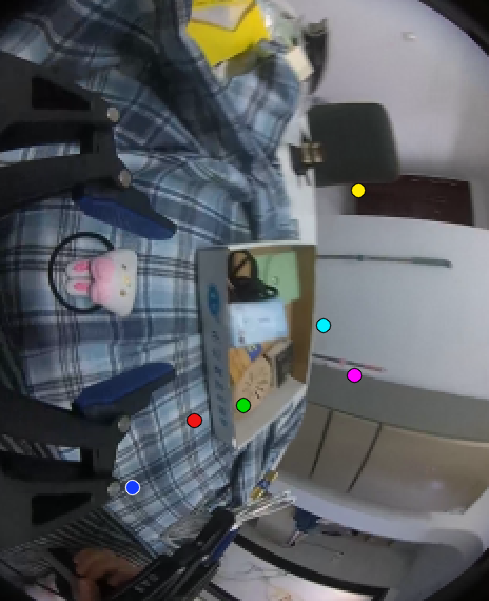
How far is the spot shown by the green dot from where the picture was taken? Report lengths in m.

The depth of the spot shown by the green dot is 0.3 m.

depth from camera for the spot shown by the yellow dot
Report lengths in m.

From where the picture was taken, the spot shown by the yellow dot is about 3.3 m away.

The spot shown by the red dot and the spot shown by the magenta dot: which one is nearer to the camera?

Between the spot shown by the magenta dot and the spot shown by the red dot, the nearer to the camera turns out to be the spot shown by the red dot.

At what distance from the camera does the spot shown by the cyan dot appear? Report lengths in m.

From the viewpoint of this photo, the spot shown by the cyan dot is 1.4 m away.

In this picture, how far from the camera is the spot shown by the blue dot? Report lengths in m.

Seen from the camera, the spot shown by the blue dot lies at a depth of 0.2 m.

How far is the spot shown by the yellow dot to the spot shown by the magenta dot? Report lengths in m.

Measured point to point, the spot shown by the yellow dot and the spot shown by the magenta dot are 3.3 m apart.

